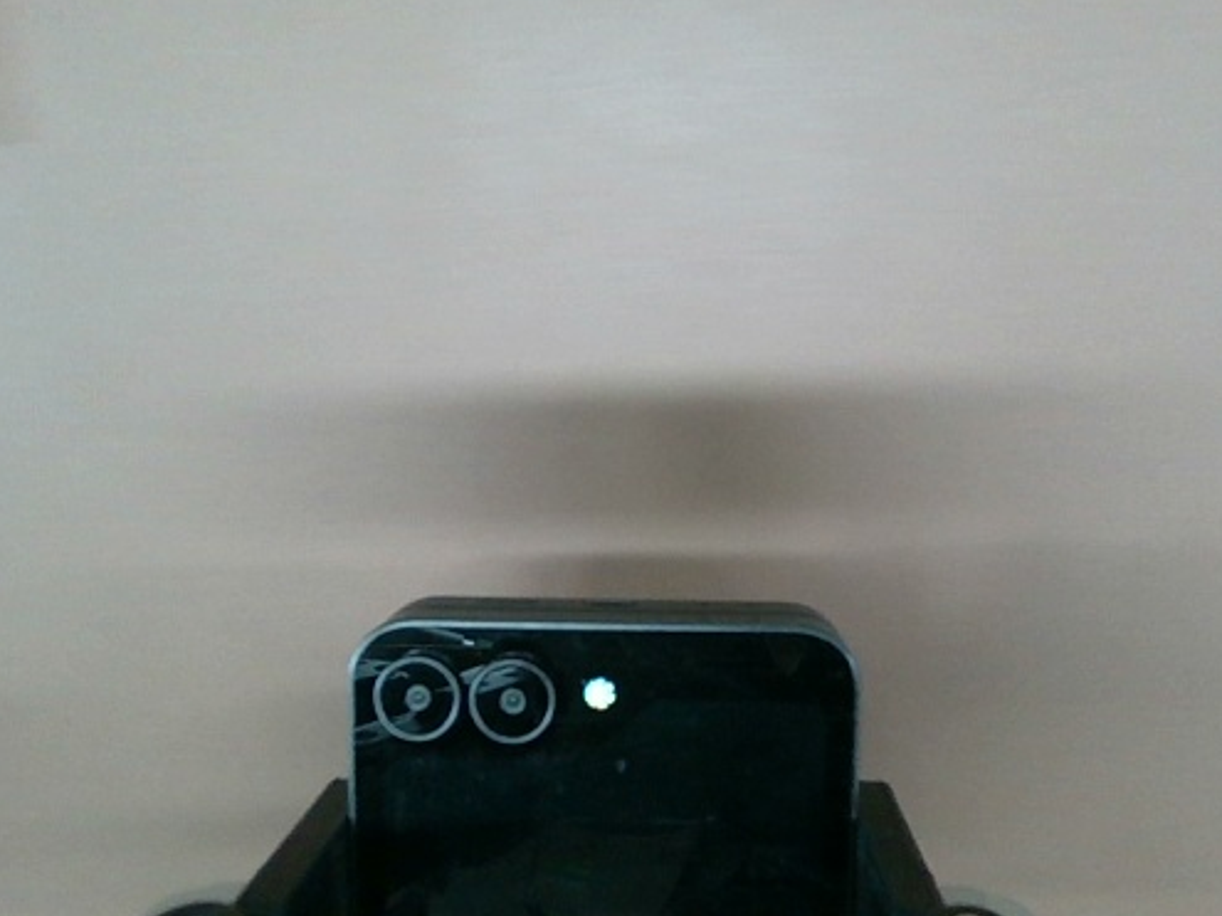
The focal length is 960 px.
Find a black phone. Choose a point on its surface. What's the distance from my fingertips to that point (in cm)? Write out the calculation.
Where the fingertips would meet: at (609, 817), depth: about 16.4 cm
Black phone: at (603, 791), depth: about 13.0 cm
Forward = object depth - fingertip depth = 13.0 - 16.4 = -3.4 cm
Right of the fingertips: about 0.1 cm
Down from the fingertips: about -1.6 cm
Distance = sqrt(forward^2 + right^2 + down^2) = sqrt((-3.4)^2 + 0.1^2 + (-1.6)^2) = 3.8 cm
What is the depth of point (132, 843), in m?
0.234
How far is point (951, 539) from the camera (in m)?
0.217
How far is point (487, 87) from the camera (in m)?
0.202
